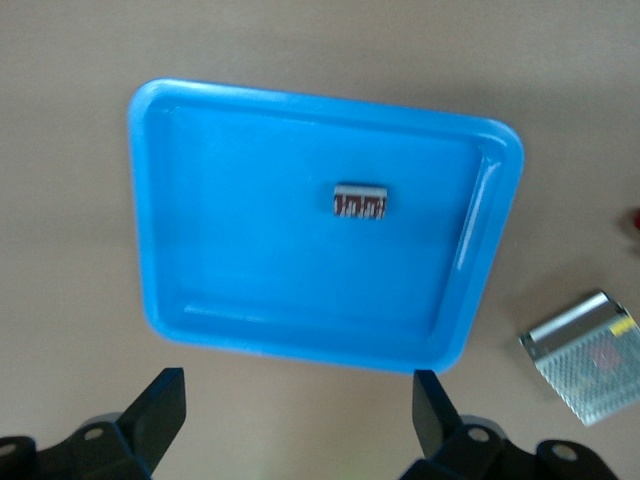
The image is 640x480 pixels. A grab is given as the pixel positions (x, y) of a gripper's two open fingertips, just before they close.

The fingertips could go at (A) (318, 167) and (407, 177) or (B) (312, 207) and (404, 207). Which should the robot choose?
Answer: B

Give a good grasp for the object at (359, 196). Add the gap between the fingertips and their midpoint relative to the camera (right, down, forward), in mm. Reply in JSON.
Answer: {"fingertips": [[356, 220], [360, 172]], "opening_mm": 47, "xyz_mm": [33, -44, 365]}

